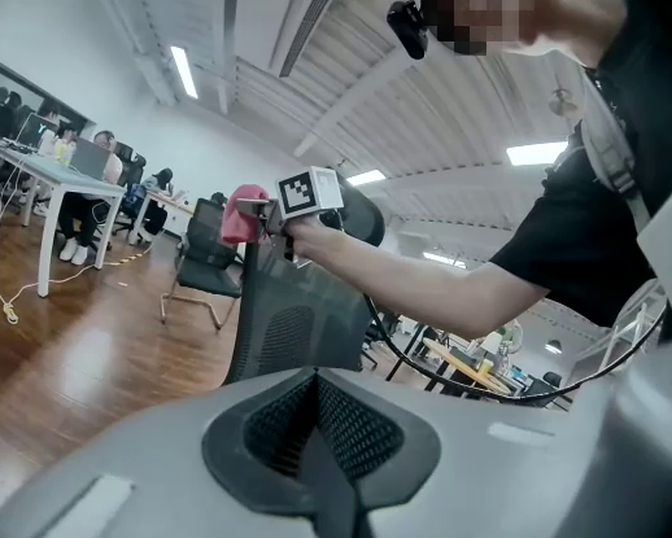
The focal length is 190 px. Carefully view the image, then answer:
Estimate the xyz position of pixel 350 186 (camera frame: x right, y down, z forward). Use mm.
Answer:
(49, -257, 587)

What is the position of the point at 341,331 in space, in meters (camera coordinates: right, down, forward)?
(0.019, 0.183, 0.564)

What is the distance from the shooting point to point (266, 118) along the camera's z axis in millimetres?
3205

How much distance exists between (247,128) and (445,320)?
4.436 m

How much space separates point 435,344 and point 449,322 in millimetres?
1811

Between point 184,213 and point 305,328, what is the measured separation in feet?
8.246

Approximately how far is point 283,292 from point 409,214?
4891 mm

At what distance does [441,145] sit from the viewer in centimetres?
215.8

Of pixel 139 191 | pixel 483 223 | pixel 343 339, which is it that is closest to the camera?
pixel 343 339

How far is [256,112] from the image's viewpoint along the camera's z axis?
3.066 meters

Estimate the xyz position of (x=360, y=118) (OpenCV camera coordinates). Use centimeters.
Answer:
(36.9, -208.2, 236.8)

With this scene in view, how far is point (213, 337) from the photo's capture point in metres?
1.288

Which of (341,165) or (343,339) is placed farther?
(341,165)

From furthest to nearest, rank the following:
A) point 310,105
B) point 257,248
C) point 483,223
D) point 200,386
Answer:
point 483,223 > point 310,105 > point 200,386 > point 257,248

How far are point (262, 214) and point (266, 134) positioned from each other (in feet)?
13.633

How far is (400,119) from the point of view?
2.084m

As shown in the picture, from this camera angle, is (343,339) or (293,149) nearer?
(343,339)

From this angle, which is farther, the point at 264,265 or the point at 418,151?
the point at 418,151

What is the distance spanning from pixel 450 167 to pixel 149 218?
4.291 meters

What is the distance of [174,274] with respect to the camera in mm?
1828

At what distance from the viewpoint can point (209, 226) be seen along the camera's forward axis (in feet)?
4.651

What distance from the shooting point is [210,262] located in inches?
57.88

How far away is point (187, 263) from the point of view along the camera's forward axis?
1.234 meters
